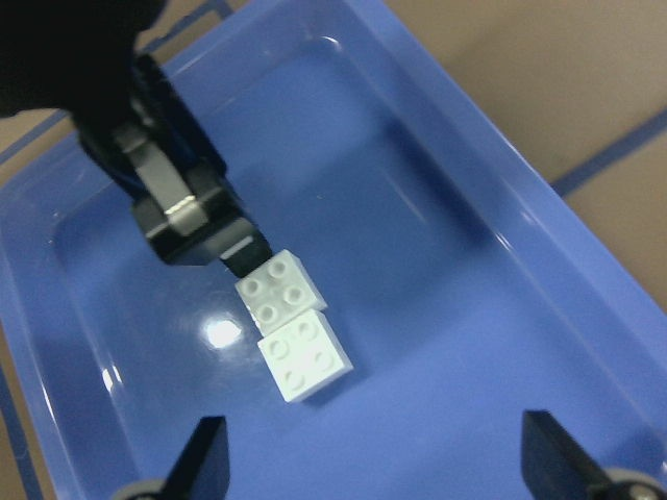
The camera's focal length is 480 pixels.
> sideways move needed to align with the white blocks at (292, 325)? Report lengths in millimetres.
32 millimetres left
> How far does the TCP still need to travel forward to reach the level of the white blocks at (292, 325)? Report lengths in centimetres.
6.9 centimetres
